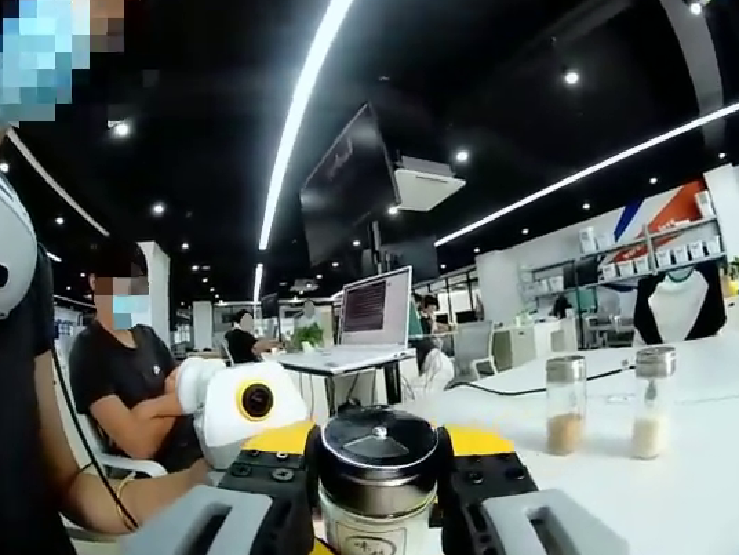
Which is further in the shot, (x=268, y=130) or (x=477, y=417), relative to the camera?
(x=268, y=130)

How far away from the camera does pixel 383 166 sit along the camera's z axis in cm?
71.9

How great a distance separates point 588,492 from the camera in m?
0.160

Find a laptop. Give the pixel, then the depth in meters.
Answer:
(375, 311), 0.907 meters

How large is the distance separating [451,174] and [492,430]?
3168 millimetres

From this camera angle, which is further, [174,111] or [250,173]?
[250,173]

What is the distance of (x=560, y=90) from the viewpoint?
200.6 centimetres

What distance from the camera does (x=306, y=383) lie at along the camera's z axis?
1.780 metres

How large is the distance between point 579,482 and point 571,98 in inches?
134.40

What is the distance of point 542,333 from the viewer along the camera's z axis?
3.009 meters

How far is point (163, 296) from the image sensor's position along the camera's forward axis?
13.395 ft

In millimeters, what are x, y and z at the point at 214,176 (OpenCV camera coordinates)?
(-1939, -1294, 3130)

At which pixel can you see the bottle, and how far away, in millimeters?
(377, 546), 74 millimeters

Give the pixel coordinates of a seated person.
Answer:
[127,387]

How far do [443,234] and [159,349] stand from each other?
512.1cm

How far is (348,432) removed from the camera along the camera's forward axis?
9.7 centimetres

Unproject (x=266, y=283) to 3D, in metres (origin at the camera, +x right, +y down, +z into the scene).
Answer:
(-2.264, 0.117, 6.154)

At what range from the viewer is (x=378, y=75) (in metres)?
2.168

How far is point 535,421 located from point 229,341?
3.542m

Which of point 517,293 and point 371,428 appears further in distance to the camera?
point 517,293
